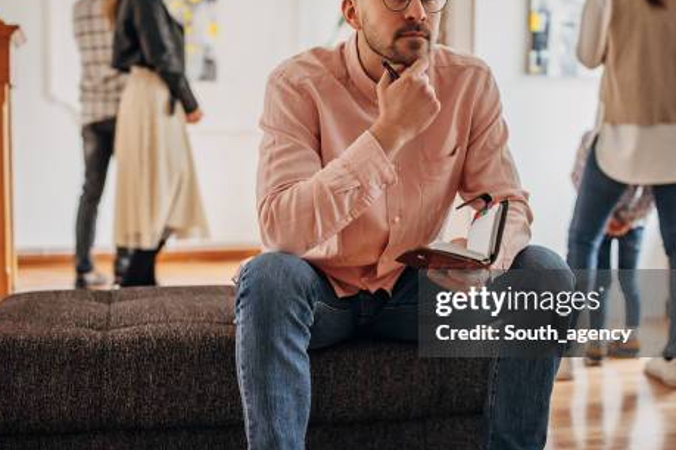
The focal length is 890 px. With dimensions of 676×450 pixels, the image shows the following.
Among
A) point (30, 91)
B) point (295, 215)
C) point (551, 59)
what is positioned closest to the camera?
point (295, 215)

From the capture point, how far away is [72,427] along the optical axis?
4.91 ft

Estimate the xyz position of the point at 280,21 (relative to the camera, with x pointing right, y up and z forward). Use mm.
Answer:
(-333, 1182, 5156)

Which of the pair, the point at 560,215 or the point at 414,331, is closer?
the point at 414,331

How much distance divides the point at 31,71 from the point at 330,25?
170cm

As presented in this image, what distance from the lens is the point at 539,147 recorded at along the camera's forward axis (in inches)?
136

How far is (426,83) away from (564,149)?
223 cm

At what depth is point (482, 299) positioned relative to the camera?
4.99ft

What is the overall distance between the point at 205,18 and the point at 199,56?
0.22 metres

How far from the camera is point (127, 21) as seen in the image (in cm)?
337

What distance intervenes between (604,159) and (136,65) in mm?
1849

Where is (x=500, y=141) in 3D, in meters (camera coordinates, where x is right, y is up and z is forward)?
(0.30, 0.15, 1.63)

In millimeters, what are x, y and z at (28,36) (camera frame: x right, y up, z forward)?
(-1657, 1014, 4767)

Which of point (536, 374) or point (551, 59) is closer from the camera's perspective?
point (536, 374)

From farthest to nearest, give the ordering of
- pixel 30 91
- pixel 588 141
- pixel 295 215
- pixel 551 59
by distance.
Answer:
pixel 30 91 > pixel 551 59 > pixel 588 141 > pixel 295 215

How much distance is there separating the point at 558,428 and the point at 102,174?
235cm

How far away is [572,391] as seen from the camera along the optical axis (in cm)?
243

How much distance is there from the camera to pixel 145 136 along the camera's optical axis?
344 centimetres

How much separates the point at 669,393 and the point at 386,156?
1445mm

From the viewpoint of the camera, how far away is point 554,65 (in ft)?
11.2

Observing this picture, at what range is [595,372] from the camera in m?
2.65

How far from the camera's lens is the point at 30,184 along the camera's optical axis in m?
4.87
